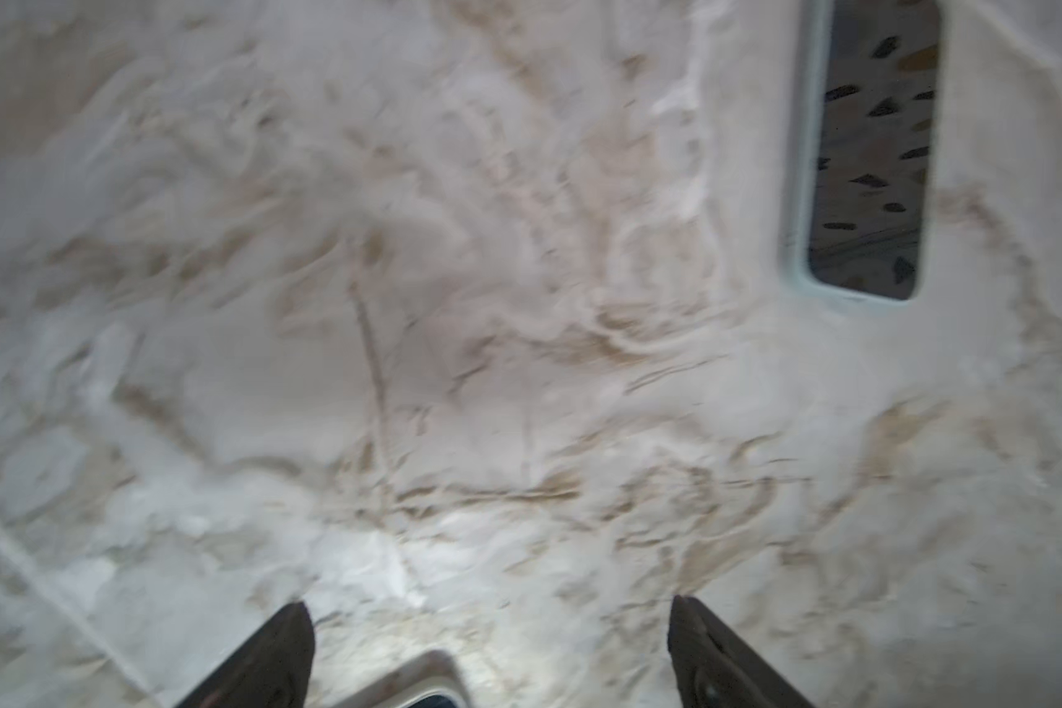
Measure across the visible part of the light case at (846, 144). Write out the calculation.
Actual size ≈ 7.1 cm
Edge pixels: (790, 140), (931, 152)
Size in pixels = √((931 - 790)² + (152 - 140)²) = 142 px
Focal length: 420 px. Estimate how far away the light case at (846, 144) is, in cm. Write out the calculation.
Distance from the camera = focal length × actual size / size in pixels = 420 × 7.1 / 142 = 21.0 cm
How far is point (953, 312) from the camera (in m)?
0.22
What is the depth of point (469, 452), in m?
0.18
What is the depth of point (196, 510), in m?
0.16
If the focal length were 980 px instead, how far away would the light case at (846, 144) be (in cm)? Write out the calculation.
Distance from the camera = focal length × actual size / size in pixels = 980 × 7.1 / 142 = 49.0 cm
